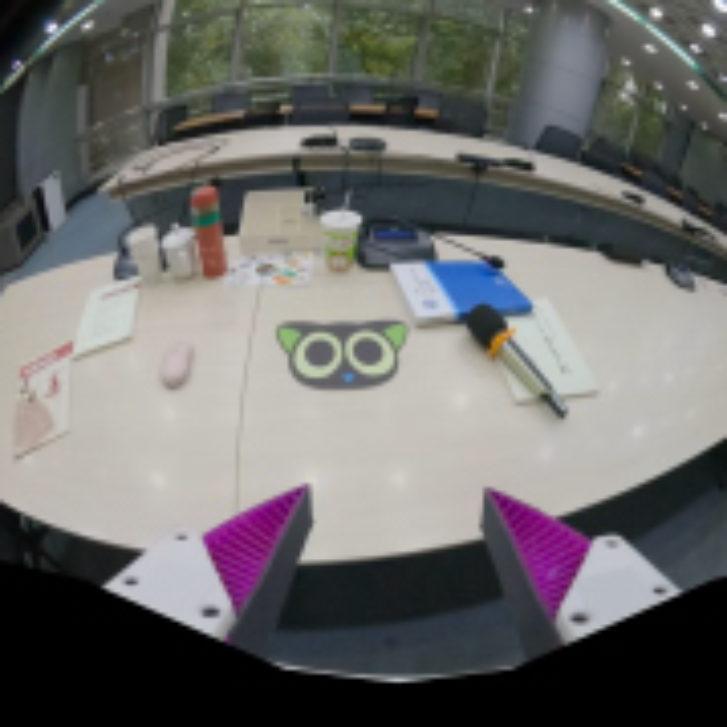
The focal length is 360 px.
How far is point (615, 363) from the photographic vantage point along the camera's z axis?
681mm

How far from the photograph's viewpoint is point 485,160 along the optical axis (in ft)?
5.453

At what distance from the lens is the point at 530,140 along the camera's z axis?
3.193 meters

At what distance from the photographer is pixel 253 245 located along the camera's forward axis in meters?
0.849

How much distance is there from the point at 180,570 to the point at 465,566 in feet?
4.149

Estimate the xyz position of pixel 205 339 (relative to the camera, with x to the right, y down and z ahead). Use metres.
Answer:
(-0.316, -0.047, 0.655)

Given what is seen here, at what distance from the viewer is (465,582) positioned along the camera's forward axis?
103.3 cm

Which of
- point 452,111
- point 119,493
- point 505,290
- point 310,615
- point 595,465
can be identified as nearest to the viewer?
point 119,493

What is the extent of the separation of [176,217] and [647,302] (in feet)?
8.214

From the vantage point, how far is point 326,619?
936 mm

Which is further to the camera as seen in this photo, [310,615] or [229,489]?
[310,615]

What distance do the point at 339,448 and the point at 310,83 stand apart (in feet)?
17.118

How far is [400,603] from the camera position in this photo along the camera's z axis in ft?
3.239

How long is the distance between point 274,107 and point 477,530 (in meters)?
3.185

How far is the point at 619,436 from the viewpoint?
544 millimetres

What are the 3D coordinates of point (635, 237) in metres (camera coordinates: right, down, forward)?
(2.653, -1.261, 2.571)

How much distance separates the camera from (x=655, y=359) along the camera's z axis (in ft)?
2.307

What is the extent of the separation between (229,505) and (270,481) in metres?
0.071

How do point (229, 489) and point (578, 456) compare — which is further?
point (578, 456)

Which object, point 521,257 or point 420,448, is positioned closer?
point 420,448

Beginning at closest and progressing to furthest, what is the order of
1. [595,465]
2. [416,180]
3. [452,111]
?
[595,465], [416,180], [452,111]

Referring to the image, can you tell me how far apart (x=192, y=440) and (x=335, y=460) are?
0.754ft

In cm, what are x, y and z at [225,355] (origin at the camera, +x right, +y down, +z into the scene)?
(-25.9, -1.5, 63.0)
